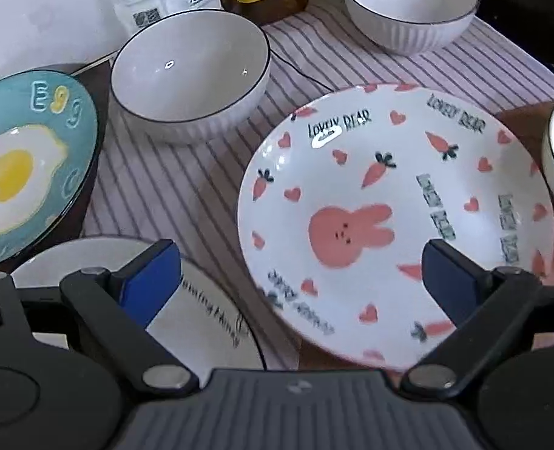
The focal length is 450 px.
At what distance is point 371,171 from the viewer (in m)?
0.31

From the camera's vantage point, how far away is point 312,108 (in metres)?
0.31

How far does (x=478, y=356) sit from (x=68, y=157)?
1.156 feet

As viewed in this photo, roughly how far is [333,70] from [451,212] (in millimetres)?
166

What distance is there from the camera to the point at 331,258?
0.29 meters

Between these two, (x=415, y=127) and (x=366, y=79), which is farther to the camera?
(x=366, y=79)

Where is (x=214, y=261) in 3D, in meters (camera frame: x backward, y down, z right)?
(-0.303, 0.025, -0.042)

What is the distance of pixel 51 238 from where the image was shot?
0.32 meters

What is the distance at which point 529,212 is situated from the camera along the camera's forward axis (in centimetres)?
26.3

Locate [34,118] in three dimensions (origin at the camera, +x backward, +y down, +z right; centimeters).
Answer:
(-36.9, -8.9, -22.7)

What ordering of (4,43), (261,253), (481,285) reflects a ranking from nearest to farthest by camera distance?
(481,285)
(261,253)
(4,43)

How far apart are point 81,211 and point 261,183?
14.7cm

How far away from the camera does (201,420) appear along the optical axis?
5.7cm

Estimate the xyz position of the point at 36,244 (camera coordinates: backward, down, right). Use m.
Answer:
(-0.313, 0.022, -0.183)

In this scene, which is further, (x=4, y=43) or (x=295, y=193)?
(x=4, y=43)

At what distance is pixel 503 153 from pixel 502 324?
0.815ft

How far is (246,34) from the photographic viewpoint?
32.8 cm

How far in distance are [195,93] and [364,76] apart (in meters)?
0.14

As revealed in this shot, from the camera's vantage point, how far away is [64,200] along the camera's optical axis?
0.32 metres

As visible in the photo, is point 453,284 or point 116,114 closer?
point 453,284

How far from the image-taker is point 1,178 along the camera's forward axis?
0.34 m

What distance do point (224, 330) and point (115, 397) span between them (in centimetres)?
22.0

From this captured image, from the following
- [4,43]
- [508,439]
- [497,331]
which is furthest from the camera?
[4,43]
